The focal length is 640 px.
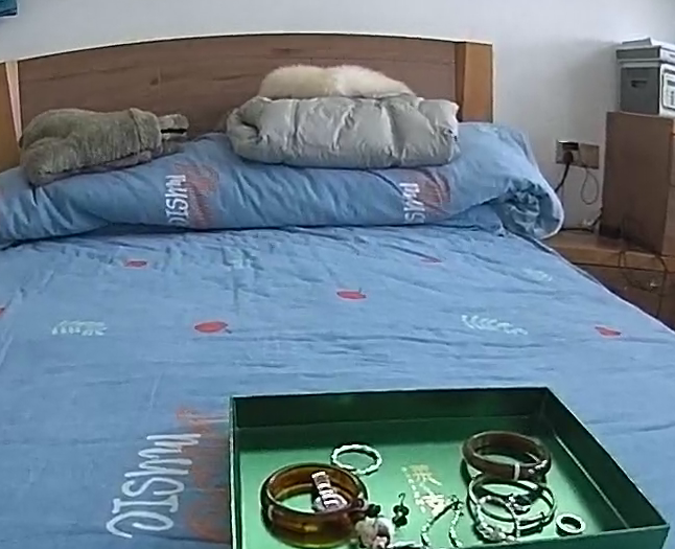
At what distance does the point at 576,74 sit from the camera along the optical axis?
204.7cm

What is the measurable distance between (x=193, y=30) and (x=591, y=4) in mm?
1323

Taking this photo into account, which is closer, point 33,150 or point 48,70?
point 33,150

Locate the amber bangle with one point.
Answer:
(312,502)

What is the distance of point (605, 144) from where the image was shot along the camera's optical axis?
2.12m

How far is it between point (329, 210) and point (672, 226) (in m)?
1.09

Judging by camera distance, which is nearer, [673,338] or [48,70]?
[673,338]

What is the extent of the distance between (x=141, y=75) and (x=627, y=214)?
158.3 cm

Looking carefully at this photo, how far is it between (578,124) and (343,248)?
1.23 m

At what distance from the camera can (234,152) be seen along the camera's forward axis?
5.059 feet

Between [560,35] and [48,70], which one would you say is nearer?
[48,70]

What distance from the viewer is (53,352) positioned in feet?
2.39

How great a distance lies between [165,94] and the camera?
6.099 feet

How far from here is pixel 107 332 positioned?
2.624 ft

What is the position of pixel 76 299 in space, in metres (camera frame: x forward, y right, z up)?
(0.949, -0.404, -0.027)

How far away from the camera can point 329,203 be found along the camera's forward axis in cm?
149.4

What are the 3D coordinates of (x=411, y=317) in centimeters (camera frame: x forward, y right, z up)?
(88.7, 10.2, -5.7)

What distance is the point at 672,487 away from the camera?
480 millimetres

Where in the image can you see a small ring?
(568, 523)
